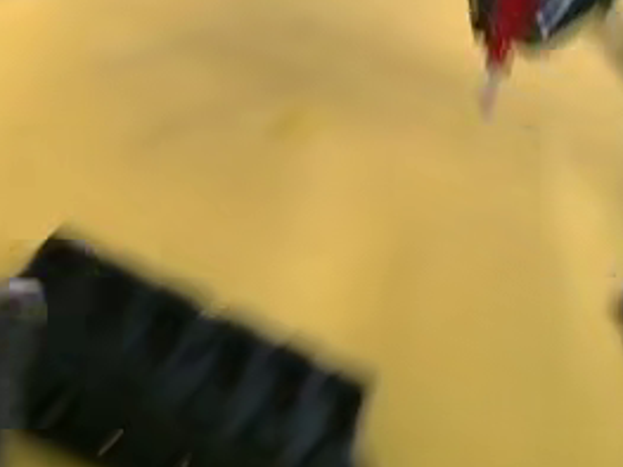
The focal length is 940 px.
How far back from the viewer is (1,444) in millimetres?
90

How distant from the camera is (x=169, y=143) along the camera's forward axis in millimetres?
300

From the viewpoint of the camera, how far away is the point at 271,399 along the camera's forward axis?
21.9cm

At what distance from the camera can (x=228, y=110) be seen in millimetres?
322

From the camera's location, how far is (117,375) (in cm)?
20.8

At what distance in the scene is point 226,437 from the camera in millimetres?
208

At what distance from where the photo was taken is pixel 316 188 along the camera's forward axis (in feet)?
1.028
